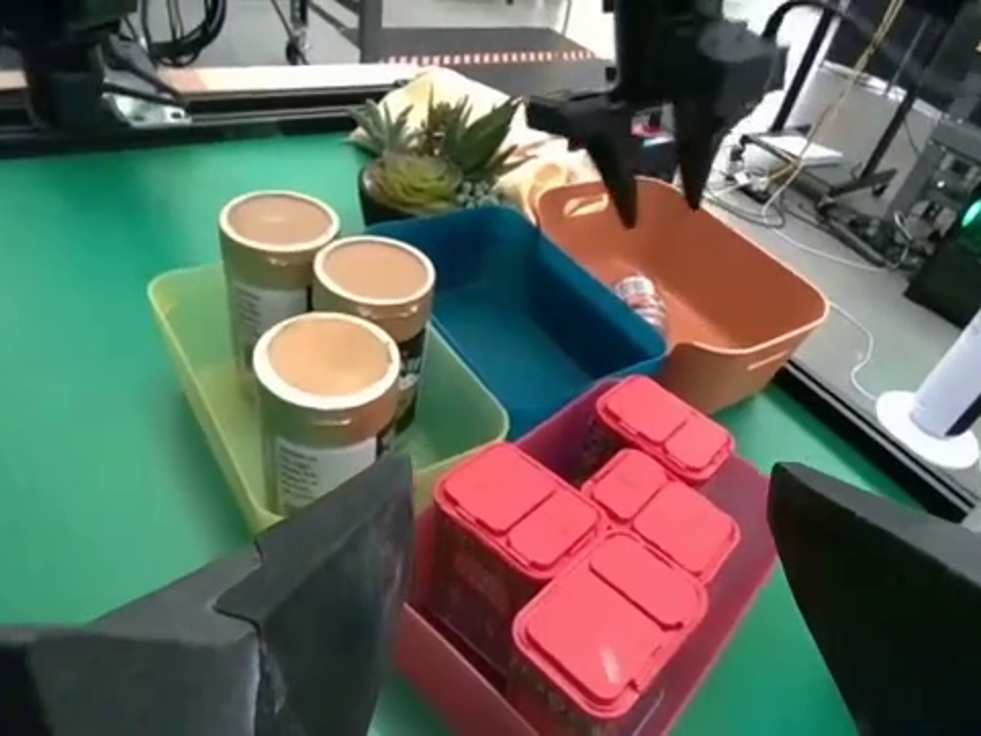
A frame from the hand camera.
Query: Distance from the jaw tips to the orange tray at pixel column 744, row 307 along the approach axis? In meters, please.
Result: Approximately 0.41 meters.
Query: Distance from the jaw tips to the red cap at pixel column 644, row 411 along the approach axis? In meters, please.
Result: Approximately 0.21 meters.
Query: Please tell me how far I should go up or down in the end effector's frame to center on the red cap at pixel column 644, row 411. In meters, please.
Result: The up/down move of the end effector in its own frame that lines it up with the red cap at pixel column 644, row 411 is 0.08 meters down.
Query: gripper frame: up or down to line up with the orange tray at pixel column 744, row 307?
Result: In the gripper's frame, pointing straight at the orange tray at pixel column 744, row 307 requires the gripper to move down.
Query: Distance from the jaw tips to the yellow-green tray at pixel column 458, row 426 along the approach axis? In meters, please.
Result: Approximately 0.24 meters.
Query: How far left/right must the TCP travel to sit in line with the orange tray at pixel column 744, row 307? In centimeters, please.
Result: Probably 15 centimeters to the right.
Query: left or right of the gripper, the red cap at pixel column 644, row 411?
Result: From what I can see, right.
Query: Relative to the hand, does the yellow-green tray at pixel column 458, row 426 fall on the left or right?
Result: That's left.
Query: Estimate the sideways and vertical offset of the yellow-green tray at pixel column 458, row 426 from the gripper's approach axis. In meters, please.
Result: Go 0.06 meters to the left and 0.10 meters down.
